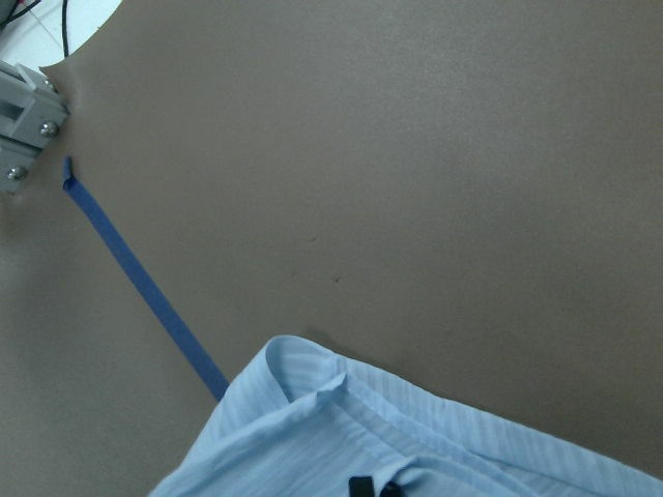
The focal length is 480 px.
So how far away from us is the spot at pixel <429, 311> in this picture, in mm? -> 187 mm
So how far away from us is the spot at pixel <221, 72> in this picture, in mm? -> 246 mm
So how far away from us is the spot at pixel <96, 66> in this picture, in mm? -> 277 mm
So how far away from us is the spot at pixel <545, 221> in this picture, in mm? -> 175 mm
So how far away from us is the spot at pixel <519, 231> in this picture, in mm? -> 178 mm
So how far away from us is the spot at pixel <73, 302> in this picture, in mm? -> 262 mm
